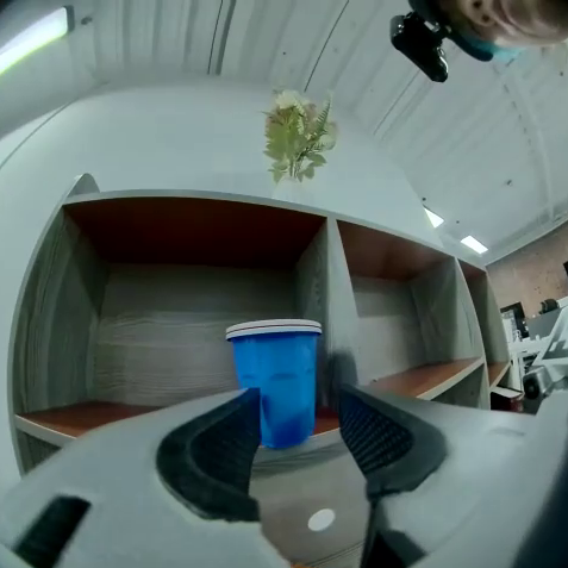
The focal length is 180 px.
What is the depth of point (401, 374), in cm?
28.9
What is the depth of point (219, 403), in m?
0.068
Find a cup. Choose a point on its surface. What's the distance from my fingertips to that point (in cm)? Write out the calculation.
Where the fingertips would meet: at (305, 386), depth ≈ 11.0 cm
Cup: at (274, 381), depth ≈ 10.9 cm
Forward = object depth - fingertip depth = 10.9 - 11.0 = -0.1 cm
Right of the fingertips ≈ -2.0 cm
Down from the fingertips ≈ -0.4 cm
Distance = √(forward² + right² + down²) = √((-0.1)² + (-2.0)² + (-0.4)²) = 2.0 cm
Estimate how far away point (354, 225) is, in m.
0.202
